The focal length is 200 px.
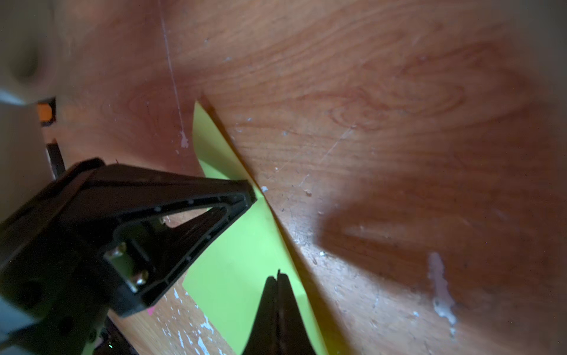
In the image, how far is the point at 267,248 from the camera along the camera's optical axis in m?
0.130

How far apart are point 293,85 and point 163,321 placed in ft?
1.017

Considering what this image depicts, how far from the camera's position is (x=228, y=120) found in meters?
0.130

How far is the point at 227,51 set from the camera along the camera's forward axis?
0.121 metres

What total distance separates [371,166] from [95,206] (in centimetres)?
12.5

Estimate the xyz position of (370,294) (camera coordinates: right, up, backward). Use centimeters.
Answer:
(4.6, -5.5, -9.8)

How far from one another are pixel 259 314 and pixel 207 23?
0.151 m

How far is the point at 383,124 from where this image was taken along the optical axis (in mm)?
82

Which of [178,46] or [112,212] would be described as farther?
[178,46]

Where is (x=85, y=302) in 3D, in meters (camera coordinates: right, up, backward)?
(-0.090, -0.056, -0.092)

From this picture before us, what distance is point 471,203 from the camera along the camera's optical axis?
71 millimetres

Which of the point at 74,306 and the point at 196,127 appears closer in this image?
the point at 74,306

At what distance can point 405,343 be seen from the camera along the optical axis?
3.65 inches

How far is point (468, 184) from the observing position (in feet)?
0.233

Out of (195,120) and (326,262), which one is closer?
(326,262)

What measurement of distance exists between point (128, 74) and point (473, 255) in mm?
274

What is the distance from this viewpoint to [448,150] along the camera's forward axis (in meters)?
0.072

